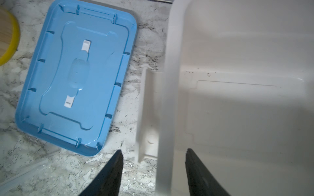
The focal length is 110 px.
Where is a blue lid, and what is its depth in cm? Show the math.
Location: (101, 71)
Opposite edges: (31, 59), (121, 87)
Size in pixels = √((121 − 31)² + (87 − 59)²) = 94 px
True size ≈ 24.7 cm
Distance = focal length × true size ÷ size in pixels = 110 × 24.7 ÷ 94 = 28.9 cm
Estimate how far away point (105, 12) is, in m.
0.278
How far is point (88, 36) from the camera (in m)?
0.284
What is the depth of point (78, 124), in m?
0.269
